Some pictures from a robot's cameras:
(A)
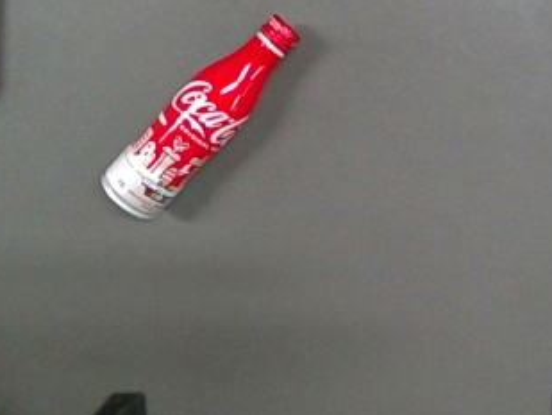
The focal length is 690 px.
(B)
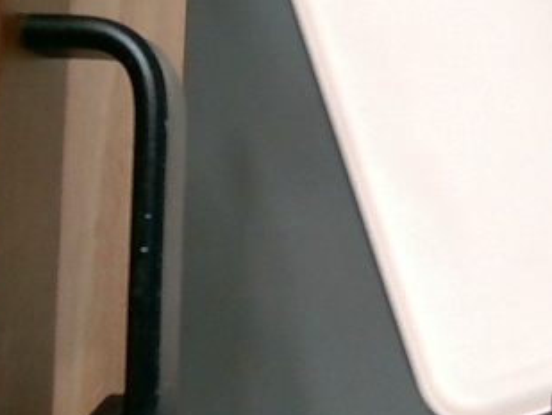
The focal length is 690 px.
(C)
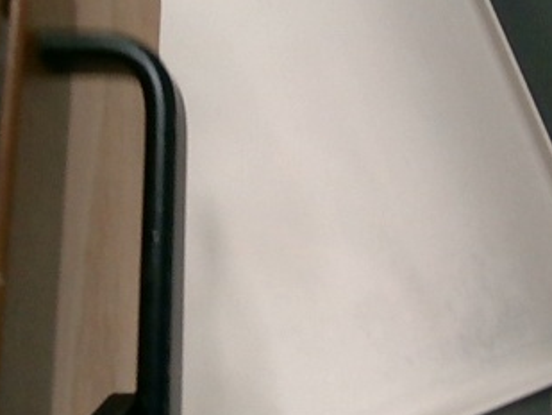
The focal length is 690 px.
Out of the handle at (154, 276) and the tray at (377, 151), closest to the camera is the handle.
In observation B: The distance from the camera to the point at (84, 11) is 19 centimeters.
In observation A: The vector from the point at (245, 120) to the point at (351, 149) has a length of 9 centimeters.
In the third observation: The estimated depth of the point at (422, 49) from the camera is 41 centimeters.
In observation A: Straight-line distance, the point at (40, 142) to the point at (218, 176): 15 centimeters.
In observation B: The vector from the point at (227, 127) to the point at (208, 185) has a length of 4 centimeters.
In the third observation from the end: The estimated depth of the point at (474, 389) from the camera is 58 centimeters.
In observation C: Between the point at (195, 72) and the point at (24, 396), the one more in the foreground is the point at (24, 396).
